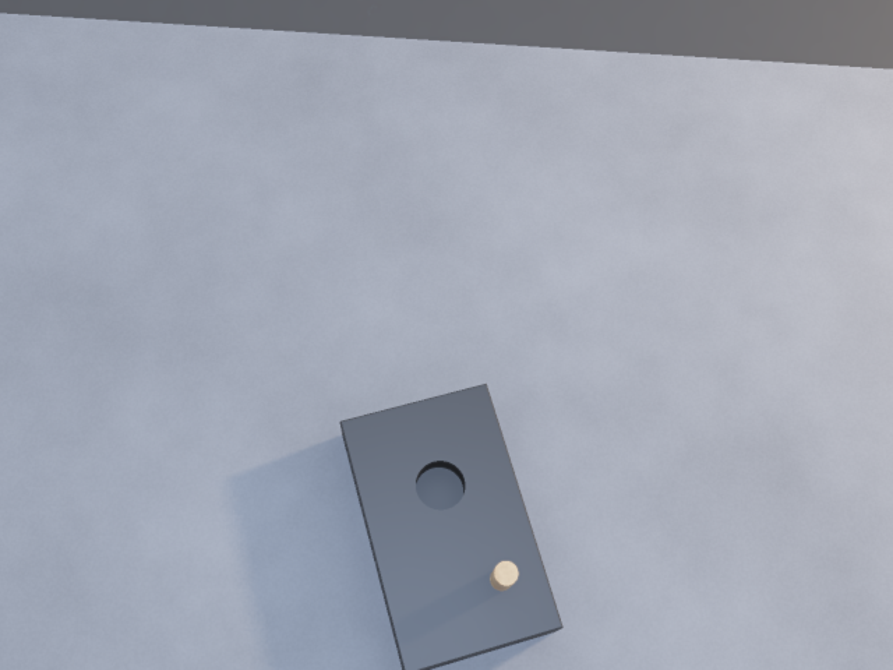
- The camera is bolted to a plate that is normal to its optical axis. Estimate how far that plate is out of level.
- 21°
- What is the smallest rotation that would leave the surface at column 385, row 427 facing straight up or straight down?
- 0°
